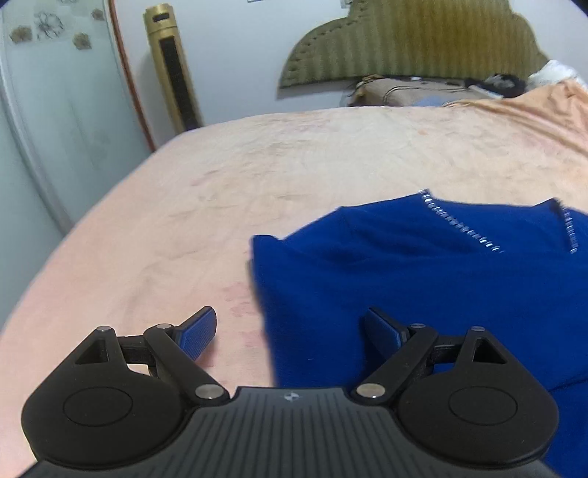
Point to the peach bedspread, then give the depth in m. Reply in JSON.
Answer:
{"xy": [257, 177], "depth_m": 0.312}

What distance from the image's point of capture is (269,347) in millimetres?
140

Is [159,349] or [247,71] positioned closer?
[159,349]

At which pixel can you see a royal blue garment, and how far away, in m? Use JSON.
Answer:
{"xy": [422, 275], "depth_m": 0.161}

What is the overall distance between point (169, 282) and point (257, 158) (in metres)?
0.223

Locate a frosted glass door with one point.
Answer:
(44, 129)

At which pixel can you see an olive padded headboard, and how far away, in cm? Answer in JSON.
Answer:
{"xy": [404, 40], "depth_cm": 99.7}

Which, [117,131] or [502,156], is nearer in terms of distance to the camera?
[502,156]

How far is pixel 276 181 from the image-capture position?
0.971 ft

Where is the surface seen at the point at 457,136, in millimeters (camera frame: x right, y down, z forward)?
(251, -163, 342)

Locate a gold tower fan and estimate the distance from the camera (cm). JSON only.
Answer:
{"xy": [172, 73], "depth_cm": 80.0}

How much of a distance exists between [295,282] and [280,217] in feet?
0.279

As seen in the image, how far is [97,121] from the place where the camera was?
0.823 metres

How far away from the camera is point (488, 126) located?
37.7 centimetres

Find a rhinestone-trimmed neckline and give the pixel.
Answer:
[459, 227]

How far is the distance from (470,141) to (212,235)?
0.376m

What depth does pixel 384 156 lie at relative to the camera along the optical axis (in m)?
0.310

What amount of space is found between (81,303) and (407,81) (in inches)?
52.97

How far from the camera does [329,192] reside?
0.854 ft

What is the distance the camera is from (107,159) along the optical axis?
0.885 m

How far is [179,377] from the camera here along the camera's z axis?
0.215 ft

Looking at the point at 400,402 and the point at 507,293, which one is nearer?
the point at 400,402

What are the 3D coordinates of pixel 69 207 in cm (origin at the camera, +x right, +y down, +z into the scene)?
(-71.7, -11.6, 66.4)
